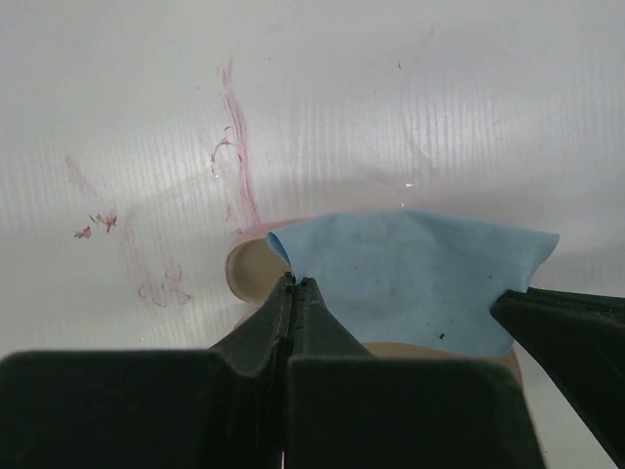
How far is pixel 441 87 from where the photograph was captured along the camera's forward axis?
8.54 inches

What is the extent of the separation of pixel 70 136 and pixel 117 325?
108 mm

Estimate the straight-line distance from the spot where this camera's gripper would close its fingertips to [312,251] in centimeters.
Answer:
1.7

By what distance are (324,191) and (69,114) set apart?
0.14m

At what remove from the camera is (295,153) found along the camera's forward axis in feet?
0.71

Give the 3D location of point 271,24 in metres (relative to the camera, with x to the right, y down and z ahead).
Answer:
(-0.023, -0.116, 0.205)

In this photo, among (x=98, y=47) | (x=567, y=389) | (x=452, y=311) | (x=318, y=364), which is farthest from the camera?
(x=98, y=47)

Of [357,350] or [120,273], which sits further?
[120,273]

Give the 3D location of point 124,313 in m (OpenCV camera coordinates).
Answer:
(-0.110, 0.043, 0.219)

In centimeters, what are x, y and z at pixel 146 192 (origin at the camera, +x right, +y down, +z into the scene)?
(-9.3, -2.6, 21.1)

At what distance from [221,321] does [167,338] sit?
0.03m

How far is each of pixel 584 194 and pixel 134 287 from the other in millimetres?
275

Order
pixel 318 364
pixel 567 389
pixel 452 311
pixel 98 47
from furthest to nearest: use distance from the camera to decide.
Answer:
pixel 98 47, pixel 452 311, pixel 567 389, pixel 318 364

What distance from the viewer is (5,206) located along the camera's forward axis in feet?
0.68

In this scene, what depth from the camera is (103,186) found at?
0.21 metres

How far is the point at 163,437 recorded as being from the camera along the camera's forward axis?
0.097ft

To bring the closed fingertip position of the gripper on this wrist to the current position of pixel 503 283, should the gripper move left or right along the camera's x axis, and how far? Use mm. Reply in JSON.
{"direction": "right", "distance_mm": 86}

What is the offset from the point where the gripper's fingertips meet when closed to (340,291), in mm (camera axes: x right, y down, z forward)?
(18, 4, 21)

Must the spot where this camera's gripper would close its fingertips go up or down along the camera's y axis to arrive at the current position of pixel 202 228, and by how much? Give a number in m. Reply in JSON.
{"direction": "up", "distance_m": 0.025}

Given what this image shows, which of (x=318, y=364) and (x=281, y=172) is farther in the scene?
(x=281, y=172)

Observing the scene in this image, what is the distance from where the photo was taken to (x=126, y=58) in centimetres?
20.1

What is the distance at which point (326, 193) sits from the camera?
0.22 metres

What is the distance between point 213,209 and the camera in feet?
0.71

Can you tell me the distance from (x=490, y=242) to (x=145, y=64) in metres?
0.19

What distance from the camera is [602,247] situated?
23.8cm

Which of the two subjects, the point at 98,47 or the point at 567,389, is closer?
the point at 567,389

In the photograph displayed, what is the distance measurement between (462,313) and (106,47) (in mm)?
224
